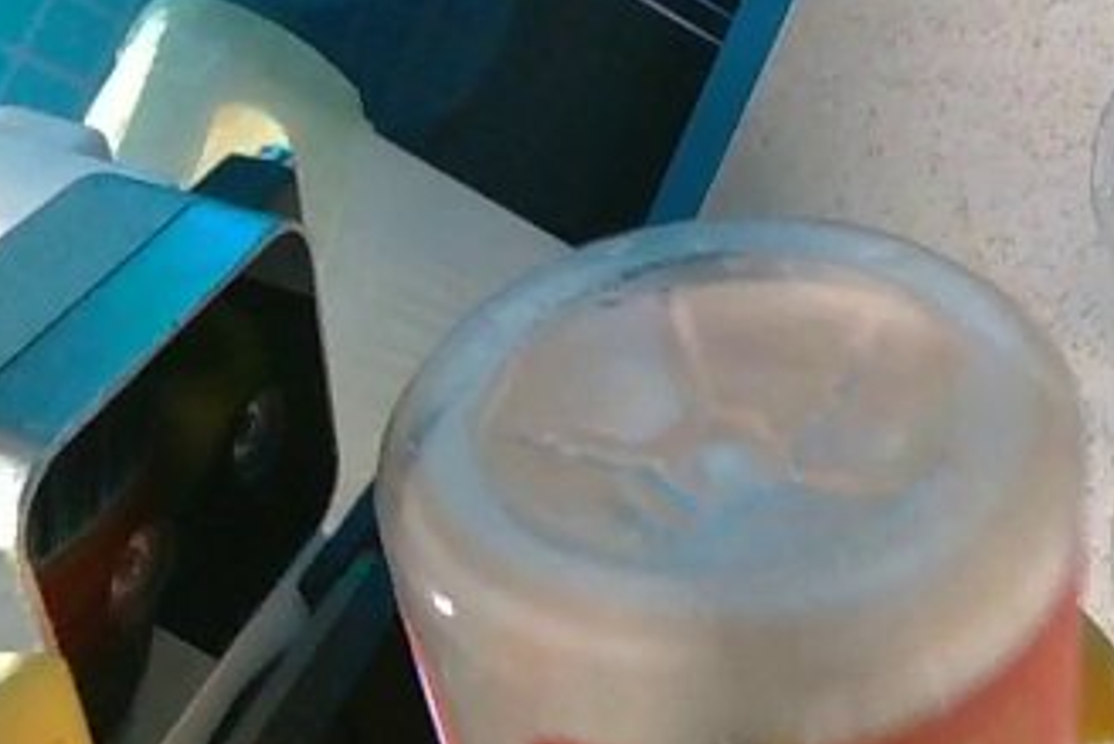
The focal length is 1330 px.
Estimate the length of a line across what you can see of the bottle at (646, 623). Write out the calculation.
Actual size ≈ 5.1 cm
Edges: (405, 623), (1081, 623)
Size in pixels = 1081 - 405 = 676 px
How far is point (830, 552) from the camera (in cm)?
9.3
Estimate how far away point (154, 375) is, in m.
0.11
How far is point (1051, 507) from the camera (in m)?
0.10
